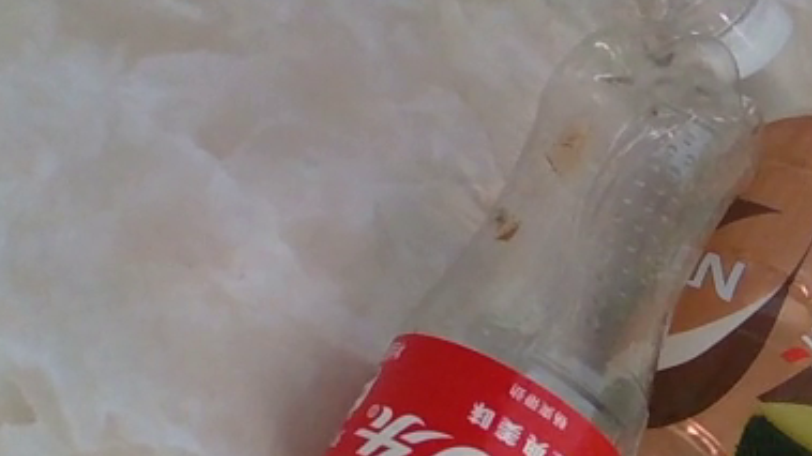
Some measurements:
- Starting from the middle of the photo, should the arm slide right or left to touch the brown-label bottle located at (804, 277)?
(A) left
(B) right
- B
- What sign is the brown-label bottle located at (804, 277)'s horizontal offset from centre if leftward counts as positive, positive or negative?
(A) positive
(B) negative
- B
